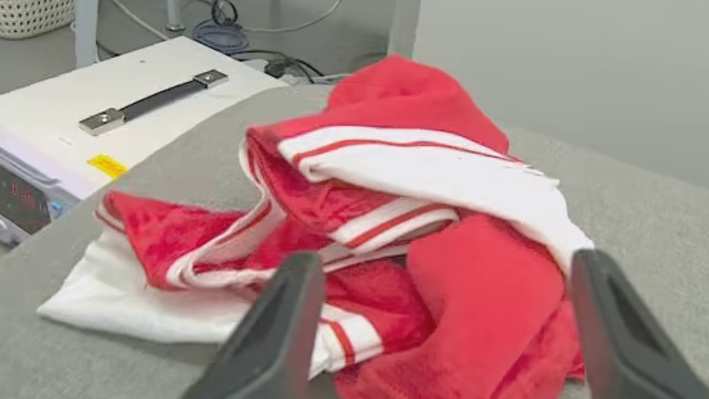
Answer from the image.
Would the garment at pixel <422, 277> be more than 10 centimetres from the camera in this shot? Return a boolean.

true

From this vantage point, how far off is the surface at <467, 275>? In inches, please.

about 8.2 inches

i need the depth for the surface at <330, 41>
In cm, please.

about 140.4 centimetres

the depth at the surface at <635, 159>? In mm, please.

about 645 millimetres

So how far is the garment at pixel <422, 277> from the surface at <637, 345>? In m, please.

about 0.136 metres

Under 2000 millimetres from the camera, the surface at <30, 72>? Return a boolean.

true

